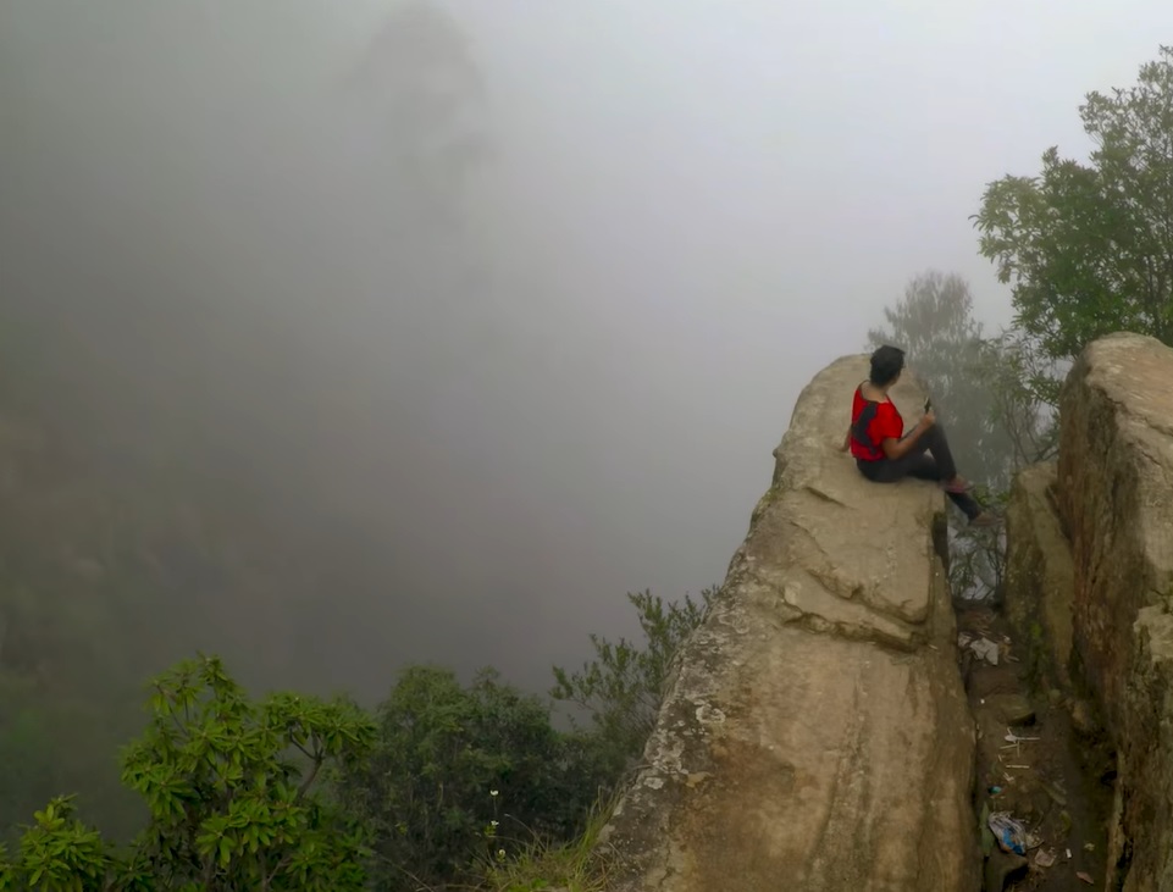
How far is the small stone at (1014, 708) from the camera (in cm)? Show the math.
Opposite edges: (992, 709), (1033, 709)
Real span: about 28.6 cm
Span in pixels = 1033 - 992 = 41 px
Focal length: about 950 px
Depth = focal length * real span / span in pixels = 950 * 28.6 / 41 = 662.7 cm
